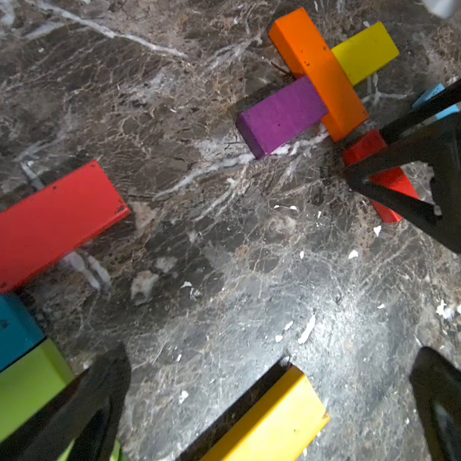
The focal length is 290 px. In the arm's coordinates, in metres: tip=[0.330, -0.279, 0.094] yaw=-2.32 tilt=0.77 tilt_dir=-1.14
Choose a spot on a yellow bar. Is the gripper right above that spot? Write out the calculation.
Yellow bar: at (279, 427)
Spot straight below the gripper: (218, 320)
Error right in the image ≈ 0.032 m
Error up in the image ≈ -0.049 m
Image right, in the arm's axes = (cos(yaw), sin(yaw)) = (cos(-2.32), sin(-2.32)) = (-0.681, -0.732)
Image up, in the arm's axes = (-sin(yaw), cos(yaw)) = (0.732, -0.681)
Move = error right × image right + error up × image up = 0.032 × (-0.681, -0.732) + (-0.049) × (0.732, -0.681) = (-0.058, 0.010) m
New position = tip + move = (0.330, -0.279) + (-0.058, 0.010) = (0.272, -0.269) m
Distance to move = √((-0.058)² + 0.010²) = 0.059 m
Lined up (within 0.02 m)? 0.059 ≥ 0.02, so no
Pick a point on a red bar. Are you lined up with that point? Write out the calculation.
Red bar: at (29, 235)
Spot straight below the gripper: (218, 320)
Error right in the image ≈ -0.090 m
Error up in the image ≈ 0.041 m
Image right, in the arm's axes = (cos(yaw), sin(yaw)) = (cos(-2.32), sin(-2.32)) = (-0.681, -0.732)
Image up, in the arm's axes = (-sin(yaw), cos(yaw)) = (0.732, -0.681)
Move = error right × image right + error up × image up = -0.090 × (-0.681, -0.732) + 0.041 × (0.732, -0.681) = (0.091, 0.038) m
New position = tip + move = (0.330, -0.279) + (0.091, 0.038) = (0.421, -0.241) m
Distance to move = √(0.091² + 0.038²) = 0.099 m
Lined up (within 0.02 m)? 0.099 ≥ 0.02, so no
